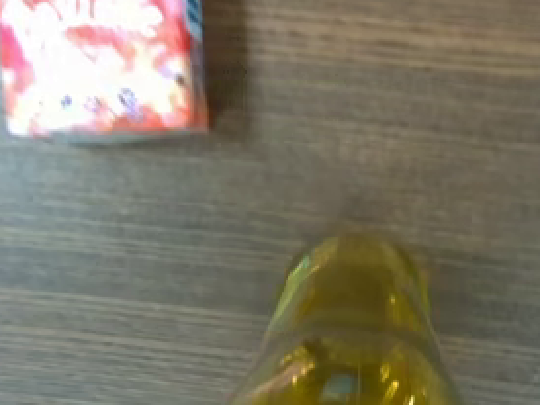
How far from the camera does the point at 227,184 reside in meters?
0.207

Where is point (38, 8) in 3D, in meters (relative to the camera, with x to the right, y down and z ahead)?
(-0.063, -0.053, 0.185)

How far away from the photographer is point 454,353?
198mm

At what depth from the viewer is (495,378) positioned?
0.196 meters

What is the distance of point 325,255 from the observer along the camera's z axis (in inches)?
7.92

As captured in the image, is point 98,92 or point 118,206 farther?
point 118,206

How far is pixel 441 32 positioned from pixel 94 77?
0.338ft

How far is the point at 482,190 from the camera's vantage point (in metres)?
0.195

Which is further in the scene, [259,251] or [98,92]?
[259,251]

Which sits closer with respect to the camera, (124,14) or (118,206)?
(124,14)

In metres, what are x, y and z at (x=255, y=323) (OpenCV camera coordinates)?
(-0.004, 0.040, 0.208)

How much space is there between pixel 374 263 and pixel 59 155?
0.108 metres

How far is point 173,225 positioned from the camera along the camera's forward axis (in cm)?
21.0

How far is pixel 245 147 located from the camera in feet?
0.675

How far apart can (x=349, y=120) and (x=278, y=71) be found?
2.7 cm

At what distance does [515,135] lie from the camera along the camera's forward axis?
19.3cm

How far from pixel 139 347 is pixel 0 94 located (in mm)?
93

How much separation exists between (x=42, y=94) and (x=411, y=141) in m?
0.108

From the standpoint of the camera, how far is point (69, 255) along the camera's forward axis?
0.709 ft

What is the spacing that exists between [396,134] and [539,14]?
5.7cm

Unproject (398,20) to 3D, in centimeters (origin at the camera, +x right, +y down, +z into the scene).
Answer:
(4.0, -5.6, 19.7)
